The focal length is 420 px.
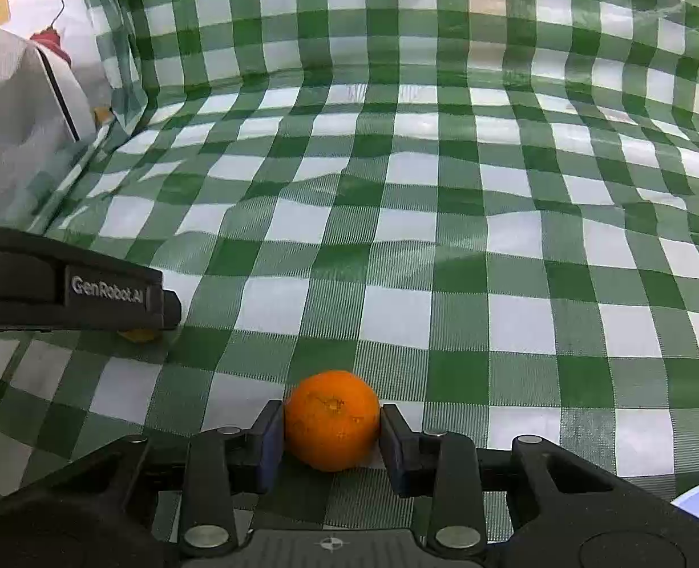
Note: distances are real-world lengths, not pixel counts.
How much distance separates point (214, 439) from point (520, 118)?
314 mm

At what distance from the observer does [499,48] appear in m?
0.321

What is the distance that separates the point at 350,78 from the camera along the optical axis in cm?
35.8

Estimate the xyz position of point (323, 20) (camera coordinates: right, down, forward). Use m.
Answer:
(-0.021, -0.234, 0.327)

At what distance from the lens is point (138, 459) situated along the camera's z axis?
0.077 meters

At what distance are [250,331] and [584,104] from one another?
337 millimetres

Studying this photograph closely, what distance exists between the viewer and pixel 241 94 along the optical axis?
0.369 metres

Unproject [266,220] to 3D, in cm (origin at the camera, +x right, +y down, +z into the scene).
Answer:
(-4.8, -3.7, 24.4)

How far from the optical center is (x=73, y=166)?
11.85 inches

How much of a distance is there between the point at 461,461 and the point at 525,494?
1.6cm

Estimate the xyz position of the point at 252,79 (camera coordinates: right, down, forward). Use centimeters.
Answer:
(-9.0, -19.7, 36.8)

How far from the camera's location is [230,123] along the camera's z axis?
334 millimetres

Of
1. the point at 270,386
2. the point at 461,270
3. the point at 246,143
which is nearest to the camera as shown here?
the point at 270,386

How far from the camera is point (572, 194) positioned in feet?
0.816

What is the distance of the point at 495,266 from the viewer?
0.699 feet

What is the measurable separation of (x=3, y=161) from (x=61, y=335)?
16.9 cm

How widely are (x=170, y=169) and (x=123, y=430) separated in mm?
199

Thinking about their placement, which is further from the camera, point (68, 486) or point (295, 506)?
point (295, 506)

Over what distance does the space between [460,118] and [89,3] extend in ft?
1.145

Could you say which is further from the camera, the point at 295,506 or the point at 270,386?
the point at 270,386

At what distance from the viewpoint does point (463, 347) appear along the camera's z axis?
188mm

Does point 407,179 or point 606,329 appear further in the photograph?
point 407,179

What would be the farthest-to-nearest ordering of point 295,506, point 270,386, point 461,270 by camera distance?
point 461,270, point 270,386, point 295,506
